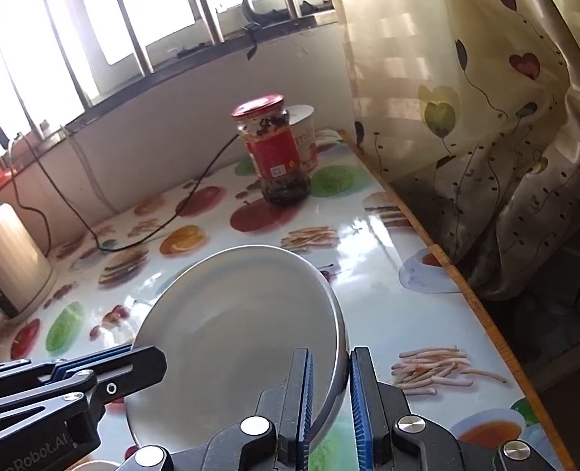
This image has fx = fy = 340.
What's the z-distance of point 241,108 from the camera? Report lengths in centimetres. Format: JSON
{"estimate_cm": 39.5}

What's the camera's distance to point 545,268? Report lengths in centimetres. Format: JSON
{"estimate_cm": 45.0}

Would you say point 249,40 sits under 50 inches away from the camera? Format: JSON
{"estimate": true}

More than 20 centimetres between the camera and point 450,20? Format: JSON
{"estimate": true}

